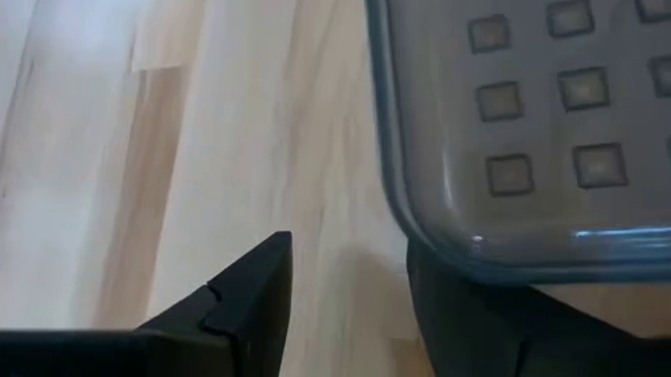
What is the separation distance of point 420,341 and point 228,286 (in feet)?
0.20

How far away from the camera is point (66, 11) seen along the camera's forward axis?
0.712 ft

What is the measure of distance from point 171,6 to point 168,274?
0.373ft

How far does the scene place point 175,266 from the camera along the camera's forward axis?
0.15 m

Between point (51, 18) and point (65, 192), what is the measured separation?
0.341 feet

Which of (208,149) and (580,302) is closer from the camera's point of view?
(580,302)

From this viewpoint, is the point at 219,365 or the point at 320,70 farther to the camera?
the point at 320,70

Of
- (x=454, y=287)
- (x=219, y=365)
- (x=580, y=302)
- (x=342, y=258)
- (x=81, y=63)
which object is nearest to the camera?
(x=219, y=365)

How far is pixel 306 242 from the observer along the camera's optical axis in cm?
13.4

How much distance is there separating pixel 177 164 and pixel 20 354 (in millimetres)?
135

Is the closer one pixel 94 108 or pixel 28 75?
pixel 94 108

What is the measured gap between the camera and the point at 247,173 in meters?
0.15

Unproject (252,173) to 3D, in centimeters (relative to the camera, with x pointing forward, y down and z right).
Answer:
(14.7, -0.5, -2.8)

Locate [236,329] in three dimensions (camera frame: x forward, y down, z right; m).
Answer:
(0.060, 0.020, -0.014)

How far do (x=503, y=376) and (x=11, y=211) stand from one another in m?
0.23

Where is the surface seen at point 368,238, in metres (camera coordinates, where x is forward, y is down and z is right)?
(0.126, 0.014, 0.009)

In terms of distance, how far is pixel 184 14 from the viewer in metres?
0.18

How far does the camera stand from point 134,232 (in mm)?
166

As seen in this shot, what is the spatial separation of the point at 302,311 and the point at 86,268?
103 mm

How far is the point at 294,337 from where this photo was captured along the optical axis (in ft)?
0.43

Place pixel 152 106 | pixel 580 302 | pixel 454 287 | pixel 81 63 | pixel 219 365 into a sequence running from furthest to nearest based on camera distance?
1. pixel 81 63
2. pixel 152 106
3. pixel 580 302
4. pixel 454 287
5. pixel 219 365

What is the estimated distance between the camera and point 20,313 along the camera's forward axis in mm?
188

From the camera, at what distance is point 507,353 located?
64mm
